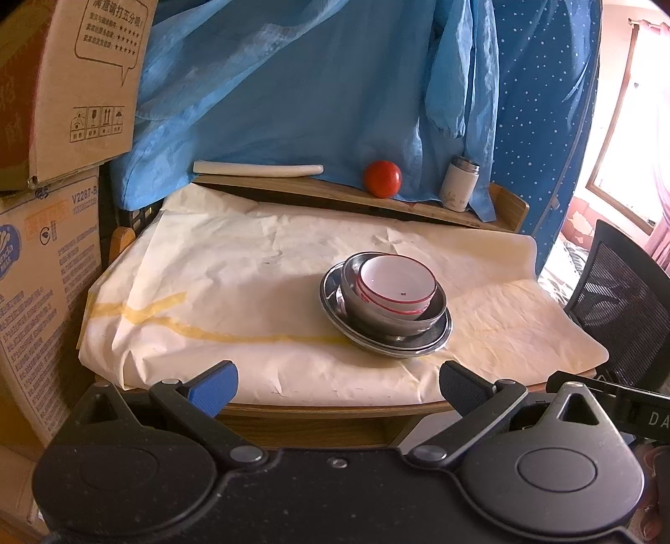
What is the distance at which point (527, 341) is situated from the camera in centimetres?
38.7

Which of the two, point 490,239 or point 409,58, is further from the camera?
point 490,239

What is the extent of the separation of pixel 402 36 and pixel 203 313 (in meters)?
0.55

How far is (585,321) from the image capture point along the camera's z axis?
71.3cm

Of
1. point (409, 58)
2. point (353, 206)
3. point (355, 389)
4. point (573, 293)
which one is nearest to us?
point (355, 389)

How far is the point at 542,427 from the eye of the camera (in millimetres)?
60

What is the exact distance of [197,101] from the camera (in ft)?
1.10

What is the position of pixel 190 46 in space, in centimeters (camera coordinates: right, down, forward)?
(-18.6, -29.8, 27.0)

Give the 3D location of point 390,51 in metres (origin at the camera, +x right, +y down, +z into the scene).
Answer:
(0.091, -0.423, 0.444)

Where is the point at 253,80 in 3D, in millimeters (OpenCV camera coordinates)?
(-146, -348, 433)

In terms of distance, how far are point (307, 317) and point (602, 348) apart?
488 millimetres

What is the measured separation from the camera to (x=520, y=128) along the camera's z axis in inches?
22.28

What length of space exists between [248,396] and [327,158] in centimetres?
46.4

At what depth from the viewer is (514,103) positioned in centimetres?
52.4

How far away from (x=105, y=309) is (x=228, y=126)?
0.37 metres

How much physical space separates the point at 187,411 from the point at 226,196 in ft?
1.66

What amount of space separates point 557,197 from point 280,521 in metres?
0.88

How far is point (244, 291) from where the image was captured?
0.36 meters

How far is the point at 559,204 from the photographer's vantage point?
2.160ft

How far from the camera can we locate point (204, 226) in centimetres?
46.4

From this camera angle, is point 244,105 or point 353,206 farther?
point 353,206

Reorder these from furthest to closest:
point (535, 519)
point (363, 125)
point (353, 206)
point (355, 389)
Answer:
point (353, 206) → point (363, 125) → point (355, 389) → point (535, 519)

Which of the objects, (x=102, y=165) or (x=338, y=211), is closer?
(x=102, y=165)
